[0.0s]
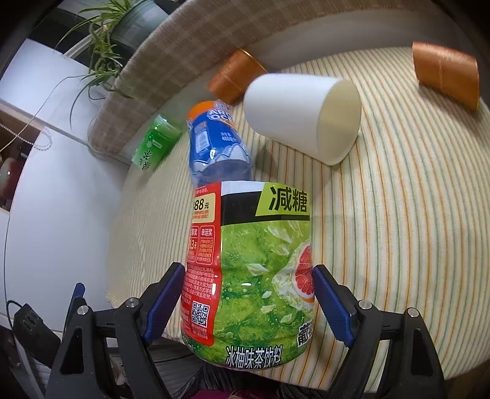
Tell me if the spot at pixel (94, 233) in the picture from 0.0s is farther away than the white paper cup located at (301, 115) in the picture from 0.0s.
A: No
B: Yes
B
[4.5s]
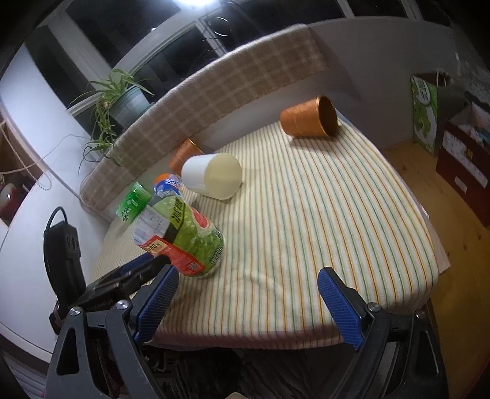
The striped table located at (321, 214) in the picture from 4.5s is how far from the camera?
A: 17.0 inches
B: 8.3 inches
B
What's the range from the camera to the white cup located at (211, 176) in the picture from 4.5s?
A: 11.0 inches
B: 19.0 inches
A
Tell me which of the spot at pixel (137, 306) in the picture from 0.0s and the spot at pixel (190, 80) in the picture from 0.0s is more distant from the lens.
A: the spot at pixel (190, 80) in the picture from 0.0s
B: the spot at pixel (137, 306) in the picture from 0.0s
A
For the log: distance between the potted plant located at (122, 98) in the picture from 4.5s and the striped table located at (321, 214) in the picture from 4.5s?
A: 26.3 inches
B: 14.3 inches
A
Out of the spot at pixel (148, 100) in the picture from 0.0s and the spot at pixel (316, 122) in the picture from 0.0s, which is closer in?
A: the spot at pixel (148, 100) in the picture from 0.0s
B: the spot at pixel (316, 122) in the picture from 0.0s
B
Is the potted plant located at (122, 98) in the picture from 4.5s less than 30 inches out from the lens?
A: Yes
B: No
A
